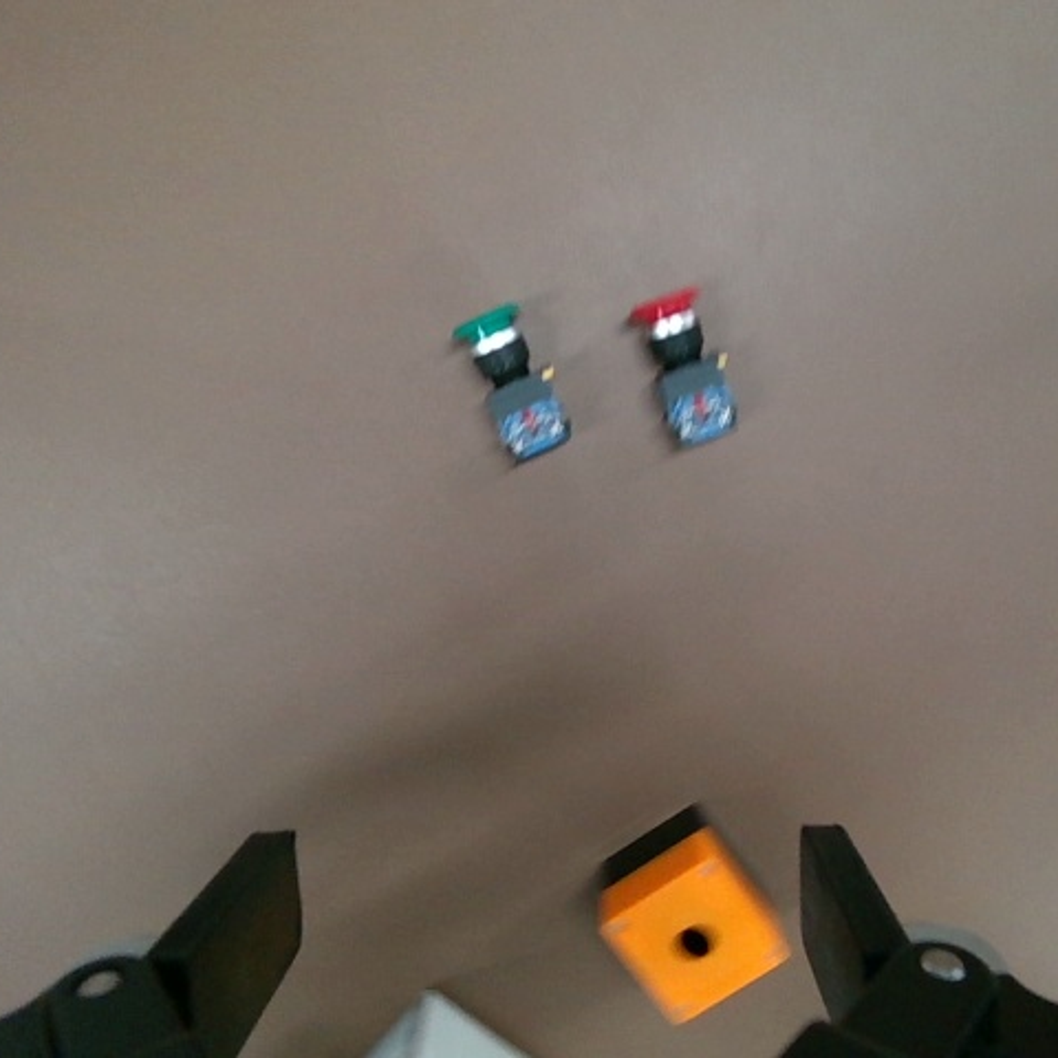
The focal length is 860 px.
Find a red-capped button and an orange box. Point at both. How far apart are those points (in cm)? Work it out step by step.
Red-capped button: pixel (673, 303), depth ≈ 44.5 cm
Orange box: pixel (693, 926), depth ≈ 46.9 cm
Gap across the image ≈ 33.8 cm
Depth gap = 46.9 - 44.5 = 2.4 cm
Distance = sqrt(gap across the image^2 + depth gap^2) = sqrt(33.8^2 + 2.4^2) = 33.9 cm
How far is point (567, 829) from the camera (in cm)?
52.5
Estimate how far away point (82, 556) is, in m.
0.490
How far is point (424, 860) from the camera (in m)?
0.528
